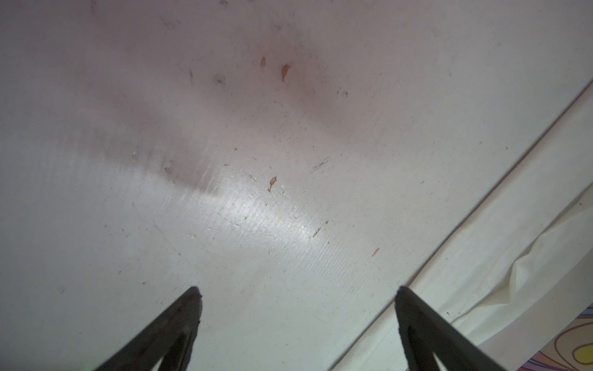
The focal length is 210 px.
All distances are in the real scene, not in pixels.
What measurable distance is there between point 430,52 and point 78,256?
24.7cm

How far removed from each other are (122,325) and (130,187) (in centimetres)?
10.8

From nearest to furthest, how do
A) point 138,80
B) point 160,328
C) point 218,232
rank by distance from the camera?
1. point 160,328
2. point 138,80
3. point 218,232

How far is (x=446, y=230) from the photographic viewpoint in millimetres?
211

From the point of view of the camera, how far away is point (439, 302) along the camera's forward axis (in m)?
0.261

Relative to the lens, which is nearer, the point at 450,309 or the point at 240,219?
the point at 240,219

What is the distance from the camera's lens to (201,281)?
0.512ft

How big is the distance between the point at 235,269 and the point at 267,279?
0.097 ft

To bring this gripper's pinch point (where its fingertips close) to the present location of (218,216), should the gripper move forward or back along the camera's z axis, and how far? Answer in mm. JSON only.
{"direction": "forward", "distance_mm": 44}

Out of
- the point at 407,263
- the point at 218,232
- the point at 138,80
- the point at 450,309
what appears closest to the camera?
the point at 138,80

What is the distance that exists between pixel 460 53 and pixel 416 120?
4.6 centimetres

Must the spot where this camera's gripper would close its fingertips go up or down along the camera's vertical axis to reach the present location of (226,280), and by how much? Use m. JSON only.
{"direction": "down", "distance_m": 0.021}

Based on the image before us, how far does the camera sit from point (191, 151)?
11.8 centimetres

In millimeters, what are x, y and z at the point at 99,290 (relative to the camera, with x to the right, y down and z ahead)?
(-132, 67, 137)

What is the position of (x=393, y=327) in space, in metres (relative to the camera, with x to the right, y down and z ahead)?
(0.116, 0.166, 0.253)

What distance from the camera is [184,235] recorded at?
0.138 m

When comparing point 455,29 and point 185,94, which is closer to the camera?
point 185,94

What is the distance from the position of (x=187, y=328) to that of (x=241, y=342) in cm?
14.1

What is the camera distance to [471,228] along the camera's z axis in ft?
0.697

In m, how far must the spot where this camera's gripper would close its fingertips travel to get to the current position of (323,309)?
0.135

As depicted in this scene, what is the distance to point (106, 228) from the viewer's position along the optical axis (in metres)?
0.123

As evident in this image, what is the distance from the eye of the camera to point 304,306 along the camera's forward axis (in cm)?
19.8

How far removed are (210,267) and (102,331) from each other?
8.9cm

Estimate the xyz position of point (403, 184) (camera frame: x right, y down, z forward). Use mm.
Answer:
(86, 2, 169)

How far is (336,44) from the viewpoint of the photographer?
0.379 feet

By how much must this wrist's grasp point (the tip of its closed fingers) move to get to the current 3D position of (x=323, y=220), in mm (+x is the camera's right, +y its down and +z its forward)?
(21, -23, 69)

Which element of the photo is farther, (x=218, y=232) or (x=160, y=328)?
(x=218, y=232)
